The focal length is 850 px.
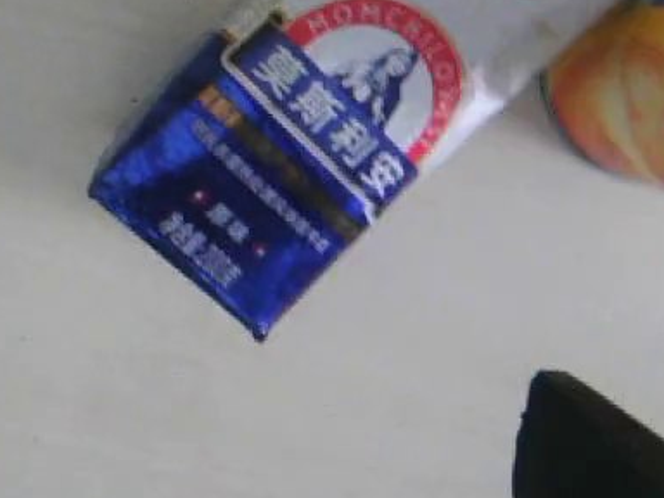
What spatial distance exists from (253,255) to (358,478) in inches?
3.79

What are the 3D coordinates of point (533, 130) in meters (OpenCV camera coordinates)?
(0.048, -0.028, 0.208)

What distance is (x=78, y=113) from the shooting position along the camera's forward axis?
0.612 ft

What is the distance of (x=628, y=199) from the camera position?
0.715 ft

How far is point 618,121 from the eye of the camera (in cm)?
18.0

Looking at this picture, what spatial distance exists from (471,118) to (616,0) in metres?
0.034

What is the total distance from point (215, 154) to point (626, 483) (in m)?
0.083

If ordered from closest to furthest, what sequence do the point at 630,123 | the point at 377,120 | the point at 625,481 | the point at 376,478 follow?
1. the point at 625,481
2. the point at 377,120
3. the point at 630,123
4. the point at 376,478

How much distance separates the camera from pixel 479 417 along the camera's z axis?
228 millimetres

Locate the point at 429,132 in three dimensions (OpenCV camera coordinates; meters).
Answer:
(0.017, -0.021, 0.154)

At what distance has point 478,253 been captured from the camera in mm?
215

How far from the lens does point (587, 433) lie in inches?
4.06

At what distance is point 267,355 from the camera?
0.695 feet

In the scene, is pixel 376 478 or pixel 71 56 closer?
pixel 71 56

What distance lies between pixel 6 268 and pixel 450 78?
11.1 cm

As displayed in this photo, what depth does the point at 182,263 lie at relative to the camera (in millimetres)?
151

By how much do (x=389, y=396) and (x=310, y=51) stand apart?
4.15 inches

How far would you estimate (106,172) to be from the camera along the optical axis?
0.484 feet

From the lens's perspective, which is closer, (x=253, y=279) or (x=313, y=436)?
(x=253, y=279)

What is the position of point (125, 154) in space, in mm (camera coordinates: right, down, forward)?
(-37, -17, 148)

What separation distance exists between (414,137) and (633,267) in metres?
0.096

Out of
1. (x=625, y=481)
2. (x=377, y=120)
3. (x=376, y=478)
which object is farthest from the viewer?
(x=376, y=478)

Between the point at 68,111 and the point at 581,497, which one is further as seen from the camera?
the point at 68,111
